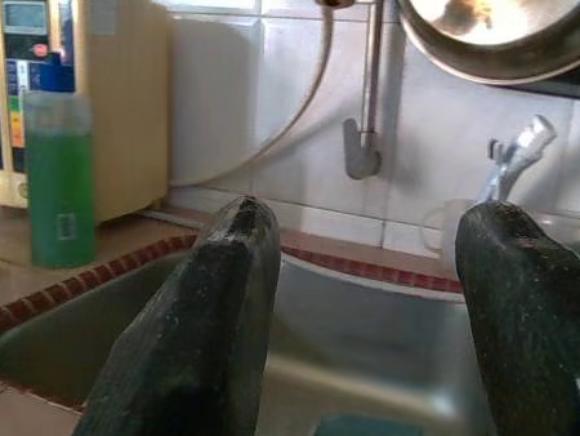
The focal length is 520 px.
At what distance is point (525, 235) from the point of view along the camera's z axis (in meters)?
0.08

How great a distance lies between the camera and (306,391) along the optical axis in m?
0.61

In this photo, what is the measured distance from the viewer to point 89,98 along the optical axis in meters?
0.51

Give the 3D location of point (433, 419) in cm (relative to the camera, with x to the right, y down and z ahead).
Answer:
(15.3, 21.4, 55.2)

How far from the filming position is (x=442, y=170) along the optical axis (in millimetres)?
598

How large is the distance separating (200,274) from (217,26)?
25.99 inches

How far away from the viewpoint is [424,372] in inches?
22.32

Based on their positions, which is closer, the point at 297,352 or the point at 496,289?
the point at 496,289

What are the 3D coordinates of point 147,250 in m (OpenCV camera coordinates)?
(-0.160, 0.036, 0.595)

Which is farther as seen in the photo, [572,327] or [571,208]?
[571,208]

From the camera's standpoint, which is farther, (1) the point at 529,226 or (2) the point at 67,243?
(2) the point at 67,243

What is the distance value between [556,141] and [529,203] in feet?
0.24

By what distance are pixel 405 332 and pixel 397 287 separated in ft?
0.18

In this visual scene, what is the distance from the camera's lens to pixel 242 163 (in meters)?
0.69

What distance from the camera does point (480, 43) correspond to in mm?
483

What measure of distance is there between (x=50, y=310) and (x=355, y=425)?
0.28m

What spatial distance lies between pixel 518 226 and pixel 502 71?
0.48 m

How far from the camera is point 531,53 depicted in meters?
0.47

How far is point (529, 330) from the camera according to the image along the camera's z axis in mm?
68

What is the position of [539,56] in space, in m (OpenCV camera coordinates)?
(0.238, -0.154, 0.474)

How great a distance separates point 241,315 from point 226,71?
65.2 cm

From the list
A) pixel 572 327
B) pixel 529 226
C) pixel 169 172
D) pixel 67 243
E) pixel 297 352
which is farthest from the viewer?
pixel 169 172

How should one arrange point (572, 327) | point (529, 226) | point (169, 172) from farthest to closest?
point (169, 172) → point (529, 226) → point (572, 327)
